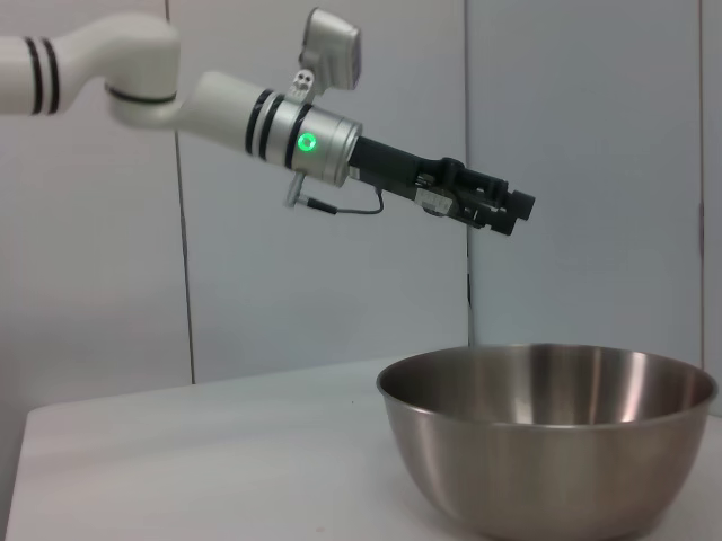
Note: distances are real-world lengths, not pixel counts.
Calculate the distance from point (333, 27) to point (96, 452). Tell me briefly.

Roughly 42.6 cm.

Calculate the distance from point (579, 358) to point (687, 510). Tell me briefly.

Roughly 12.5 cm.

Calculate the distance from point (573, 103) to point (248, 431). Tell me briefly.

Roughly 50.0 cm.

